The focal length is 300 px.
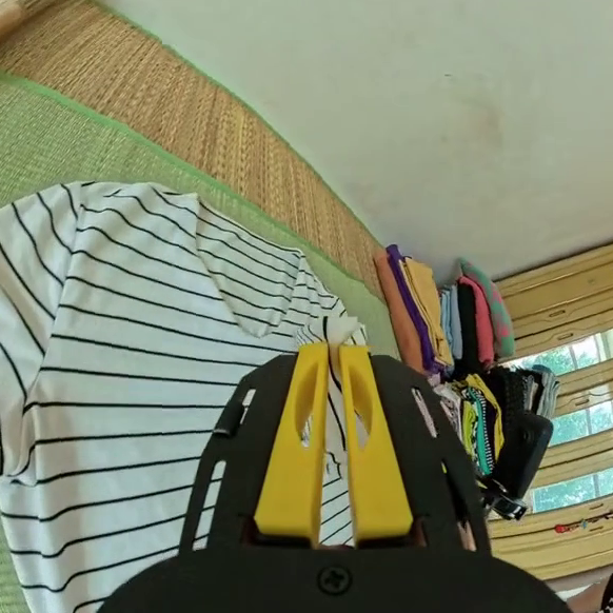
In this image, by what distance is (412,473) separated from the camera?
65 millimetres

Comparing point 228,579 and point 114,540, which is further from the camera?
point 114,540

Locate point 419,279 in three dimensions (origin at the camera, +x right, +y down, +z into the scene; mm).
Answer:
(477, -124, 1205)

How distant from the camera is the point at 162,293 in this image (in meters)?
0.358

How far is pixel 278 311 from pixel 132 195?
12.56 inches

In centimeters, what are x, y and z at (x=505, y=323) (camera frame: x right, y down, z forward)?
(111.3, 6.2, 143.8)

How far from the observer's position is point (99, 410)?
23.8 cm

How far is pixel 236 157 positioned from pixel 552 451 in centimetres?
247.7

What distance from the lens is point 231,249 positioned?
1.640 ft

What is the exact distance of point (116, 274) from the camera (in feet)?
1.011

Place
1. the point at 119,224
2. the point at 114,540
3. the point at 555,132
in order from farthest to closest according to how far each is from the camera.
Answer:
1. the point at 555,132
2. the point at 119,224
3. the point at 114,540

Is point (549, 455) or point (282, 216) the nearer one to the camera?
point (282, 216)

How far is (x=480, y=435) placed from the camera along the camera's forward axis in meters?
0.974

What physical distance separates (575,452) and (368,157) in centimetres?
230.0

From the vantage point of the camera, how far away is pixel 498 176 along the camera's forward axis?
1.051 metres

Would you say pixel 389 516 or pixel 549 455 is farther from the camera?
pixel 549 455

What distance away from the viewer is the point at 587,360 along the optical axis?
1.498 meters

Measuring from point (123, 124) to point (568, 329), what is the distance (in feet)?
8.155

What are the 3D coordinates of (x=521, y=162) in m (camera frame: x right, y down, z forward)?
(0.861, -0.638, 0.962)

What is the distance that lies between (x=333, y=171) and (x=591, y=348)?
6.986 feet

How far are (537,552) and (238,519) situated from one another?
2767mm

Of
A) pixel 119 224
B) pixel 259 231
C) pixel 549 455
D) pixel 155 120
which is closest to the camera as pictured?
pixel 119 224

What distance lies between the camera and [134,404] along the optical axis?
27.3 centimetres
